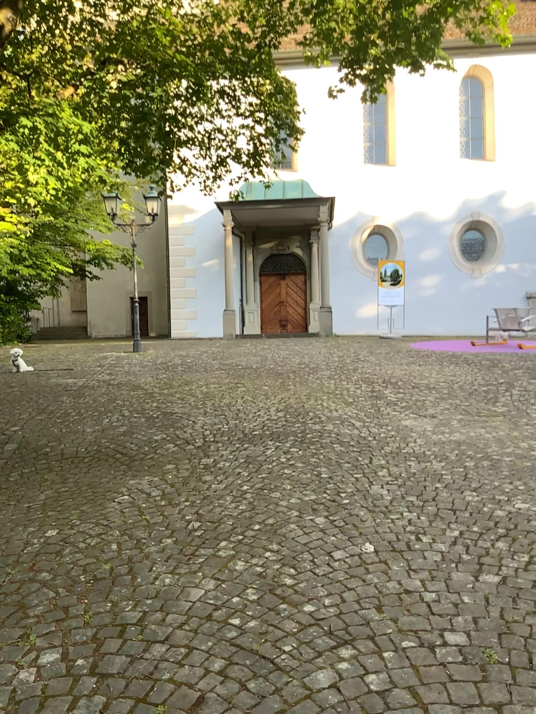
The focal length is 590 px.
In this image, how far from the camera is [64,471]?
4777 mm

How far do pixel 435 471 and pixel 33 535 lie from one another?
2.52 meters

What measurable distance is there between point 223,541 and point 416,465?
1.65m

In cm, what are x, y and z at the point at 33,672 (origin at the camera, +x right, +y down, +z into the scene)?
(-81, 113, 207)

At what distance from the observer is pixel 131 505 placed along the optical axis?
3732 mm

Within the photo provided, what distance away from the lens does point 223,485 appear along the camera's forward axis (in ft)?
13.1

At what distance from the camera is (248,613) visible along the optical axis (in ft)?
7.62

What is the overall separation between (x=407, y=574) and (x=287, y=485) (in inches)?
55.4

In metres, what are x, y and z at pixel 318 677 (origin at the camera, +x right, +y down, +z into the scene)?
(0.17, 1.06, 1.92)

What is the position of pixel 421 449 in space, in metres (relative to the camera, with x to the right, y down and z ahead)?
(1.17, 0.76, 4.48)

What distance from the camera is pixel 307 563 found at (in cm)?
272

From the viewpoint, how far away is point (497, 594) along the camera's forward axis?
2373 mm

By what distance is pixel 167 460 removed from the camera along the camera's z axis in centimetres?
481

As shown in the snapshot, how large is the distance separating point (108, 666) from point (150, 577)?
2.07 ft

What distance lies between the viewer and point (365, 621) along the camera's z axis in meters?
2.22

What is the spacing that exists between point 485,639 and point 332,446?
2730 mm

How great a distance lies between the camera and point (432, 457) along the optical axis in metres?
4.25
